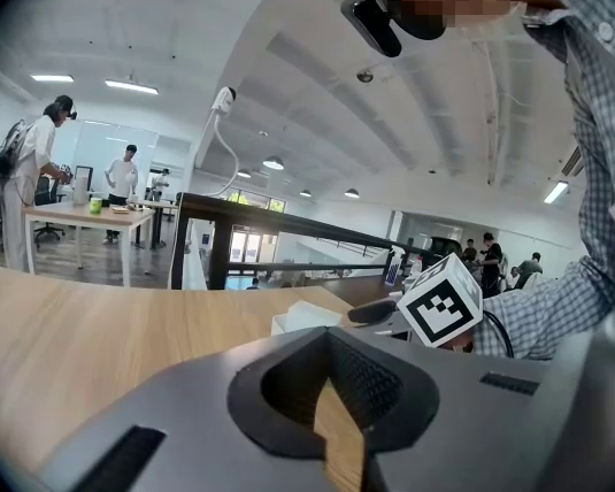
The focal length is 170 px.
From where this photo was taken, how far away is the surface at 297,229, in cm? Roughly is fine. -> 80 centimetres
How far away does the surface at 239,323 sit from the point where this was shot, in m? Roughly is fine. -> 0.37 metres
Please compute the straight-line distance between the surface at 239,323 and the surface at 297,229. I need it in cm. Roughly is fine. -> 51 centimetres
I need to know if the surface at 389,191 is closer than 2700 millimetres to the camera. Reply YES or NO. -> NO
